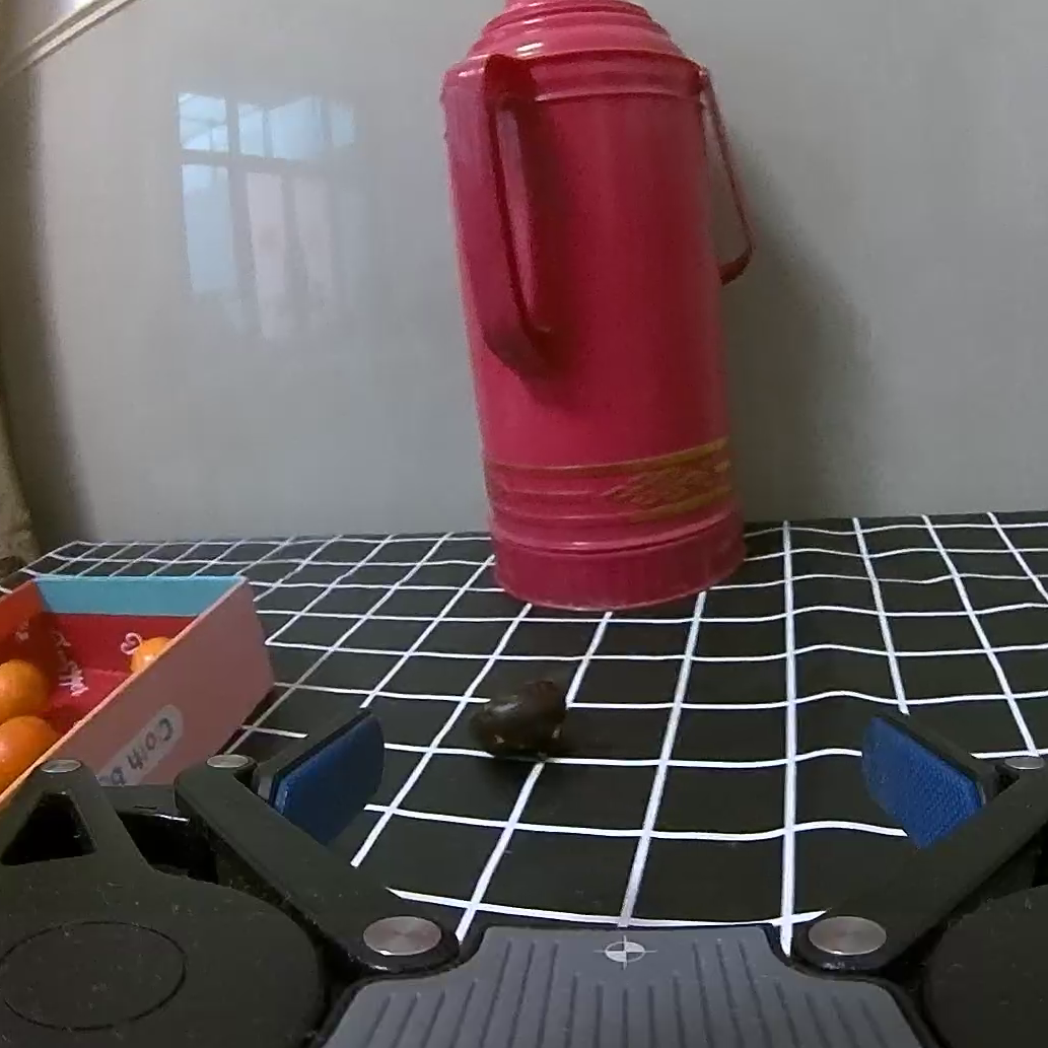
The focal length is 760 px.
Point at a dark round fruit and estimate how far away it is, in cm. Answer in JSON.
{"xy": [515, 723], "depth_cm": 26.4}
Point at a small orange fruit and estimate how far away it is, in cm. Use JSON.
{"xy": [14, 696], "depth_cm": 26.5}
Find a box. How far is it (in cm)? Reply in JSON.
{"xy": [183, 714], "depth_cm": 26.0}
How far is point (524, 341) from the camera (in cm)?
33.6
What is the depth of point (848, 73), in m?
0.412
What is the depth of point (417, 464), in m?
0.555
